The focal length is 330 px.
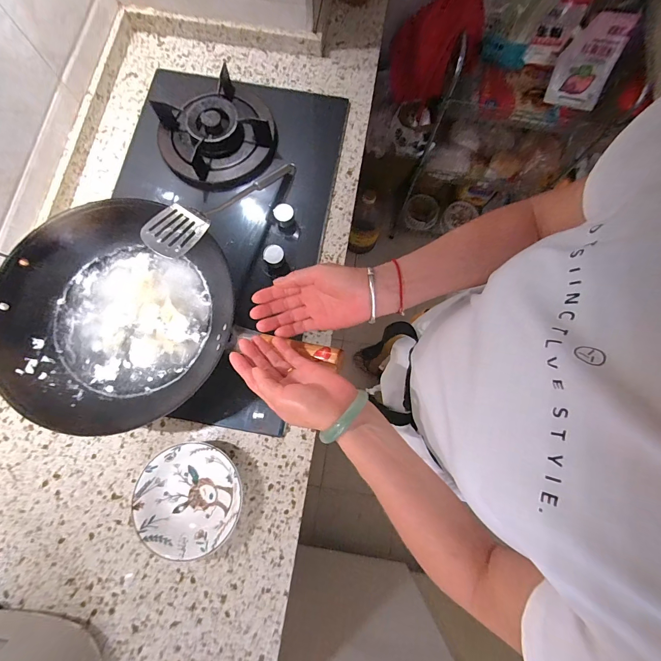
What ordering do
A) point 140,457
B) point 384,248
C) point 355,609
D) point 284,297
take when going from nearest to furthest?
1. point 284,297
2. point 140,457
3. point 355,609
4. point 384,248

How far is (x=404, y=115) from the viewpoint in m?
1.024

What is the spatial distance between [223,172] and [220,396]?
45.5 cm

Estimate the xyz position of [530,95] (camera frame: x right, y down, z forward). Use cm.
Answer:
(55.5, -65.1, 93.0)

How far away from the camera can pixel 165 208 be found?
51.4 cm

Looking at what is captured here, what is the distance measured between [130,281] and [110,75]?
1.748 ft

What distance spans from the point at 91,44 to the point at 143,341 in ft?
2.147

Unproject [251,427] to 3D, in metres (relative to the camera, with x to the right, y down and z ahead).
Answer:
(-0.144, 0.175, 0.599)

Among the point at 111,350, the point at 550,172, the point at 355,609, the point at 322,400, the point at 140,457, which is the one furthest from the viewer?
the point at 550,172

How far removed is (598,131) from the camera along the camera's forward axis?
89.5 centimetres

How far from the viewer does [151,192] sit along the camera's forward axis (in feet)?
2.858

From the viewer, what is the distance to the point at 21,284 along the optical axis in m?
0.504

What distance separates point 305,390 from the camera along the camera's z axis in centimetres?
34.2

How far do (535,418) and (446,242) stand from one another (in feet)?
0.743

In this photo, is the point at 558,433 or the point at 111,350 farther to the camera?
the point at 111,350

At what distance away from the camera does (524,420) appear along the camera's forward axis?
9.01 inches

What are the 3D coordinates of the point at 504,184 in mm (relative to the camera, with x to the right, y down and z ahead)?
(589, -494, 1135)

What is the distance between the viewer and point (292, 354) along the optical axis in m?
0.409

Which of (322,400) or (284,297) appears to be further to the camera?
(284,297)

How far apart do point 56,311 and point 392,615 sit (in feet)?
3.202

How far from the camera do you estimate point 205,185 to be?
2.249ft

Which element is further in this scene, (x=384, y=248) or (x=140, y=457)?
(x=384, y=248)

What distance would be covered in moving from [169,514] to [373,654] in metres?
0.528
